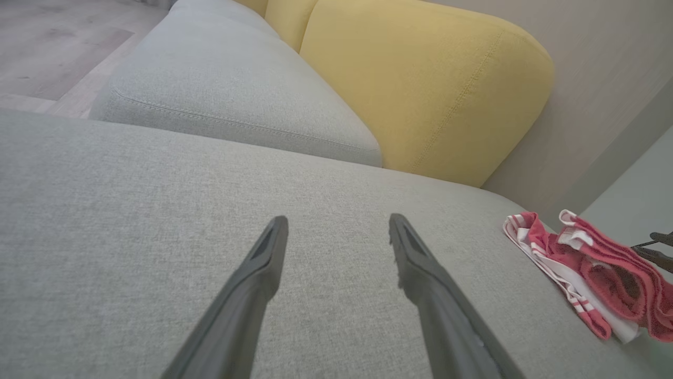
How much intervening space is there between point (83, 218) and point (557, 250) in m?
0.478

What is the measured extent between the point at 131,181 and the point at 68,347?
122mm

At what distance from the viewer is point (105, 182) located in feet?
0.580

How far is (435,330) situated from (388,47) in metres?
0.808

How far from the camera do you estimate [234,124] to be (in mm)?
438

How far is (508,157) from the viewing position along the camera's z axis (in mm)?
722

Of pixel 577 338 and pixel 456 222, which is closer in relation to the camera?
pixel 577 338

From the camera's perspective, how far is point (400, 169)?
2.122 ft

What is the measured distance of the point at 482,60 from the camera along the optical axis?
50.1 cm

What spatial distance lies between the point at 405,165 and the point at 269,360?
572 mm

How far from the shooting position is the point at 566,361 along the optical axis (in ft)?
0.686

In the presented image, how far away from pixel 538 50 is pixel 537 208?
1.221 feet

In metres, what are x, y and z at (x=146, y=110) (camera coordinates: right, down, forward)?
(-0.284, -0.136, 0.377)

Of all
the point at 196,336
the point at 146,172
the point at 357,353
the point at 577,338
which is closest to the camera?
the point at 196,336

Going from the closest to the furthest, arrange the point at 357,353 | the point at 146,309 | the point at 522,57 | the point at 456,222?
1. the point at 146,309
2. the point at 357,353
3. the point at 456,222
4. the point at 522,57

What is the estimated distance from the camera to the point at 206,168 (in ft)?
0.775

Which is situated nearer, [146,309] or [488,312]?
[146,309]

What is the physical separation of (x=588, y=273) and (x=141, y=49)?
82.3 centimetres

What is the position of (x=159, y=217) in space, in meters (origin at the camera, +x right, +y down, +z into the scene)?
(-0.118, 0.011, 0.169)

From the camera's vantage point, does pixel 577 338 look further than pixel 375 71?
No

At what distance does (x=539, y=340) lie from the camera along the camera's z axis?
0.215 m

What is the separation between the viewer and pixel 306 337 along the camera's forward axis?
0.470ft

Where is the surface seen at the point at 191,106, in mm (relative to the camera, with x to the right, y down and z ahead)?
(-234, -153, 408)
